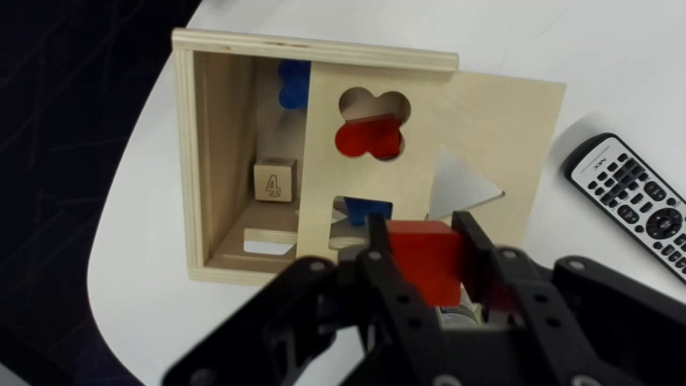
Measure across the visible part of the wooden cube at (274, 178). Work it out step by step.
Physical size: about 3.7 cm
Opposite edges: (274, 201), (275, 157)
Size in the image = sqrt((275 - 274)^2 + (201 - 157)^2) = 44 px
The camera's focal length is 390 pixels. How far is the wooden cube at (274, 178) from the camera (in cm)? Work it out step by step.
Depth = focal length * physical size / size in the image = 390 * 3.7 / 44 = 32.8 cm
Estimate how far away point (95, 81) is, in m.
1.06
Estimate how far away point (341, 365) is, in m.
0.43
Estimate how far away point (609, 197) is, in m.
0.35
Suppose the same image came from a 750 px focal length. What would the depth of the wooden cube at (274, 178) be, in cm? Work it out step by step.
Depth = focal length * physical size / size in the image = 750 * 3.7 / 44 = 63.1 cm
